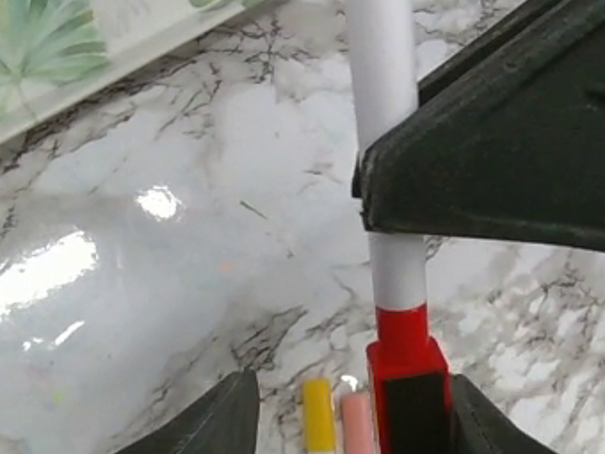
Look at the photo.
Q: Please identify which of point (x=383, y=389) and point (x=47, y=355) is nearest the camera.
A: point (x=383, y=389)
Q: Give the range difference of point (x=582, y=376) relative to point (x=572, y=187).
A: 27.2 cm
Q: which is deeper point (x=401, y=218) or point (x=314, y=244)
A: point (x=314, y=244)
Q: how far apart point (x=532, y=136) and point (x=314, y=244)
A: 21.9 cm
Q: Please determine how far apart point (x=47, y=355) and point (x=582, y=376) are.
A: 28.0 cm
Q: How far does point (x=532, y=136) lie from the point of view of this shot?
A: 10.2 cm
